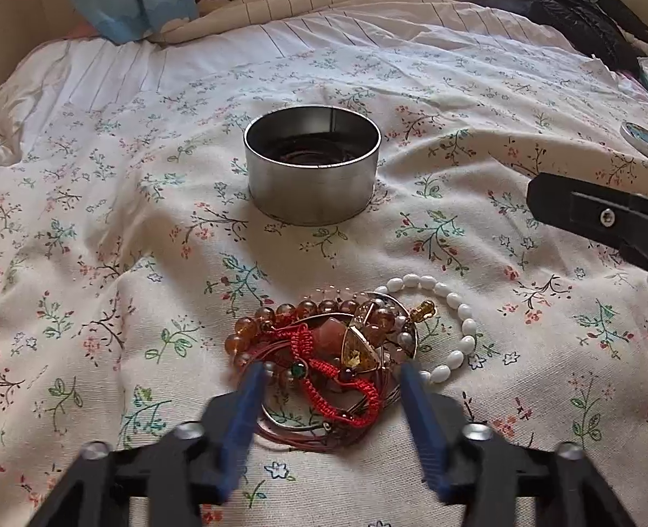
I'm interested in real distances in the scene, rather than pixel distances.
What's the spatial distance between the point at (x=178, y=517) and the point at (x=243, y=247)? Reply in plain English.
Answer: I'd say 17.2 cm.
What's the spatial distance between the point at (x=537, y=318) and the point at (x=591, y=188)? Reply in plain English.
Answer: I'd say 9.5 cm.
What's the spatial distance between the point at (x=247, y=290) and the point at (x=320, y=443)? Reply in plain English.
Answer: I'd say 9.2 cm.
Is it the case that the point at (x=178, y=517) is closer to the camera than the point at (x=591, y=188)?
Answer: yep
How far away from the viewer does the point at (x=537, y=318) sit? Reply in plain English.
Answer: Close to 15.3 cm.
